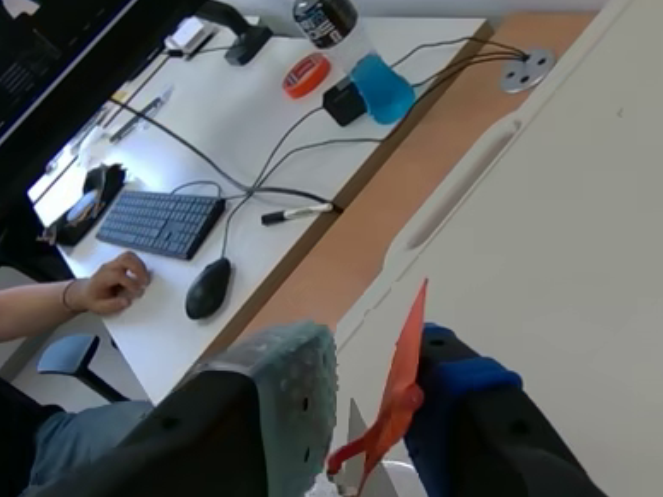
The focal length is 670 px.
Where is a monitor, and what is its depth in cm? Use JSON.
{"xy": [11, 28], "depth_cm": 104.2}
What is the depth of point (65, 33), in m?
1.08
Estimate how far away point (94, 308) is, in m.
1.07
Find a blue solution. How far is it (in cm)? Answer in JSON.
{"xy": [387, 93], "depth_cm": 89.5}
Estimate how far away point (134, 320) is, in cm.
101.7
